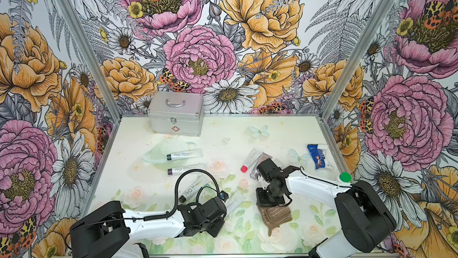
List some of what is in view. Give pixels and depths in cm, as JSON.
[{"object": "pink cap toothpaste tube", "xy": [256, 153], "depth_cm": 106.6}, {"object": "blue bandage packet", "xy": [318, 157], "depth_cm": 101.9}, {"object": "dark green cap toothpaste tube", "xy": [189, 154], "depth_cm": 105.4}]
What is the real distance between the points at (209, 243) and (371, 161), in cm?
75.3
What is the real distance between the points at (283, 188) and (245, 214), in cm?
27.6
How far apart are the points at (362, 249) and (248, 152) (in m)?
0.651
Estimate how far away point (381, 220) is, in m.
0.469
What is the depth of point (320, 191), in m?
0.546
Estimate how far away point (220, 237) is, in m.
0.829
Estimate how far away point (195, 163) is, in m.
1.037
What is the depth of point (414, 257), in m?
0.724
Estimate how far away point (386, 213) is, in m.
0.471
